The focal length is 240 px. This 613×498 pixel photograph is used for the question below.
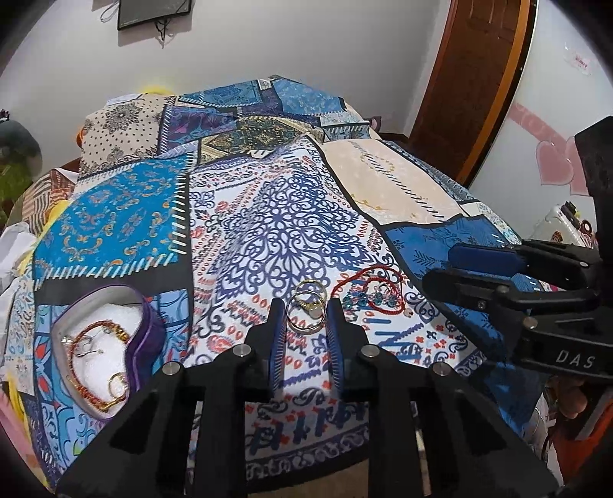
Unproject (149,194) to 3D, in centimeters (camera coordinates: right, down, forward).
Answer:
(-18.7, -6.3, 23.0)

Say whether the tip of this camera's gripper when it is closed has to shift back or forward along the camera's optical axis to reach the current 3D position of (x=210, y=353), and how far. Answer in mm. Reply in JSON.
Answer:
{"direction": "back", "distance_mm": 21}

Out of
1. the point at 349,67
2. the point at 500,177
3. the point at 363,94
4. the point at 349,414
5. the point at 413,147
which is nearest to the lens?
the point at 349,414

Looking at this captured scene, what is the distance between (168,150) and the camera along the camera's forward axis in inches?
16.50

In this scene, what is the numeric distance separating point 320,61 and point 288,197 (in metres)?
1.54

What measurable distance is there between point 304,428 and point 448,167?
1.98 metres

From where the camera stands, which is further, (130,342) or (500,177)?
(500,177)

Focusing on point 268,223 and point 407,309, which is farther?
point 268,223

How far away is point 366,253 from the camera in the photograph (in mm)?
165

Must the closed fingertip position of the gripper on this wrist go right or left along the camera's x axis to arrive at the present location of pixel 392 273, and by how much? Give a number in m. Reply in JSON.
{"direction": "right", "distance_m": 0.060}

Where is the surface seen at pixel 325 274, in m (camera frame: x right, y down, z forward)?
(0.012, 0.018, 0.151)

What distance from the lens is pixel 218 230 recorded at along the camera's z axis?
0.695 feet

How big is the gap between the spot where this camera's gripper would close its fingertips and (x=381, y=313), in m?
0.05

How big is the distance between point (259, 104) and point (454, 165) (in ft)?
5.20

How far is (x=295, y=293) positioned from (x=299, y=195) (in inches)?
3.49

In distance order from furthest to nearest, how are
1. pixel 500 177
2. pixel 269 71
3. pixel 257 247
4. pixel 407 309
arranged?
pixel 269 71, pixel 500 177, pixel 257 247, pixel 407 309

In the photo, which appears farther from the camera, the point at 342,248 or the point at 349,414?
the point at 342,248

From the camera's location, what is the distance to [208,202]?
0.24 metres

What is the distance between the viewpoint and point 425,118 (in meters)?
1.68

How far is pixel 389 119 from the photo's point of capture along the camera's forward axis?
180.6 centimetres

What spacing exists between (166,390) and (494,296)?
0.13m

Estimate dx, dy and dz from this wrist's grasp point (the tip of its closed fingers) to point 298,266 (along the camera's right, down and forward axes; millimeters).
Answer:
(-6, -22, 22)

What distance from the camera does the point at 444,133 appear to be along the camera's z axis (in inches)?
59.58

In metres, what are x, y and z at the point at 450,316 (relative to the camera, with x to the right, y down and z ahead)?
(0.090, 0.044, 0.124)

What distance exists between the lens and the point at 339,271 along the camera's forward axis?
153mm

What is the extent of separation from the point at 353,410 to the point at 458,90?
6.800 ft

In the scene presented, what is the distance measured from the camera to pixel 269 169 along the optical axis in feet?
0.79
